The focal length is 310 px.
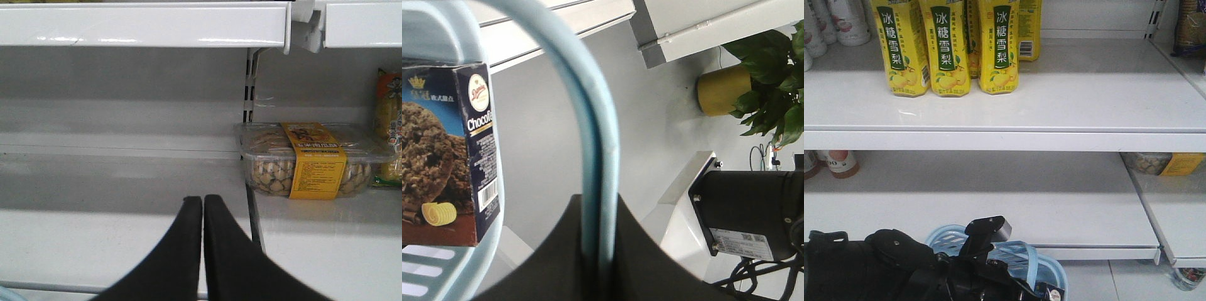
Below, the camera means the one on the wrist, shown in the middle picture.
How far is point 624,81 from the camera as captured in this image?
145.6 centimetres

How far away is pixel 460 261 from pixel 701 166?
10.65 inches

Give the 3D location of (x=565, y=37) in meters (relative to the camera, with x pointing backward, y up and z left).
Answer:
(-0.077, 0.029, 0.009)

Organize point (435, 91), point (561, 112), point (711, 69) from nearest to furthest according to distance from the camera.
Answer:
point (435, 91) → point (561, 112) → point (711, 69)

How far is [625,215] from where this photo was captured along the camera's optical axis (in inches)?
4.32

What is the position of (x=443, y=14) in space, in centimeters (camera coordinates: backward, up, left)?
(-19.9, 8.9, 10.4)

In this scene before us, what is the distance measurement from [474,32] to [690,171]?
27.2 centimetres

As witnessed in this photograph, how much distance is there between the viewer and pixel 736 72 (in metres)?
1.628

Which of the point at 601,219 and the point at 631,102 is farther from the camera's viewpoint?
the point at 631,102

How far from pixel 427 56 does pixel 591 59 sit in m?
0.177

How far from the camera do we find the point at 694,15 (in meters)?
1.277

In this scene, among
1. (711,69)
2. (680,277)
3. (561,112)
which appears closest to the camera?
(680,277)

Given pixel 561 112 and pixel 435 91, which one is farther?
pixel 561 112

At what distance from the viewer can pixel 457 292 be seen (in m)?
0.231

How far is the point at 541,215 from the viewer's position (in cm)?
109.9

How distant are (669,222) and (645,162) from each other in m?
1.191

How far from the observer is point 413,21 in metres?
0.195

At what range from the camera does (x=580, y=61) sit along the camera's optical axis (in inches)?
3.07

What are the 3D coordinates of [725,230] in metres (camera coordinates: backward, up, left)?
(-0.358, -0.090, -0.135)

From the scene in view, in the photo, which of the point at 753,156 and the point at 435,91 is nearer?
the point at 435,91

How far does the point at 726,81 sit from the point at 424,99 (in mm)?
1684

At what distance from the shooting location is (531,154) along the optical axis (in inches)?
42.89
